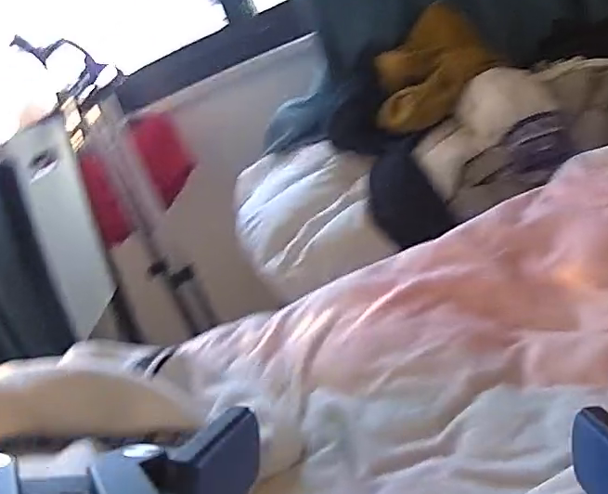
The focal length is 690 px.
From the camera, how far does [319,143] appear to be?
1459 millimetres

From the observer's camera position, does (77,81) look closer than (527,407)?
No

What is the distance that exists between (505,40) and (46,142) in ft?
3.530

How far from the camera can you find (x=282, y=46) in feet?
5.593

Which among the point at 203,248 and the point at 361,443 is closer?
the point at 361,443

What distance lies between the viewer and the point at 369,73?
1.420 meters

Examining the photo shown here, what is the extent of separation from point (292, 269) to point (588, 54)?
0.737 metres

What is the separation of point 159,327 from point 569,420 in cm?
136.7

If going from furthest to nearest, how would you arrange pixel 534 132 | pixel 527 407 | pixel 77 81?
pixel 77 81, pixel 534 132, pixel 527 407

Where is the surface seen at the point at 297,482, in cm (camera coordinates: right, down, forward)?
(-0.7, 15.3, 43.8)

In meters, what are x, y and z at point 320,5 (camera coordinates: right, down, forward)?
(0.026, -0.541, 1.498)

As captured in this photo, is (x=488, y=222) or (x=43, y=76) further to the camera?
(x=43, y=76)

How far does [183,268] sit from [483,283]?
1.062 metres

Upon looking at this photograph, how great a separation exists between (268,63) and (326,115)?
0.393m

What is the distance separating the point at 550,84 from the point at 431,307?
2.616ft

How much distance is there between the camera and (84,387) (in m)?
0.425

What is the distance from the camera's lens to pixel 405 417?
0.450 m

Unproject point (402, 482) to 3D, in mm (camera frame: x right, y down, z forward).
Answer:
(56, 141, 399)

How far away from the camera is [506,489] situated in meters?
0.353

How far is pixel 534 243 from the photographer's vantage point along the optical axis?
1.822 ft

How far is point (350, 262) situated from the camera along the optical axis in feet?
3.769

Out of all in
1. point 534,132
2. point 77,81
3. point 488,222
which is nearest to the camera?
point 488,222

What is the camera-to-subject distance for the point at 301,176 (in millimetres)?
1361
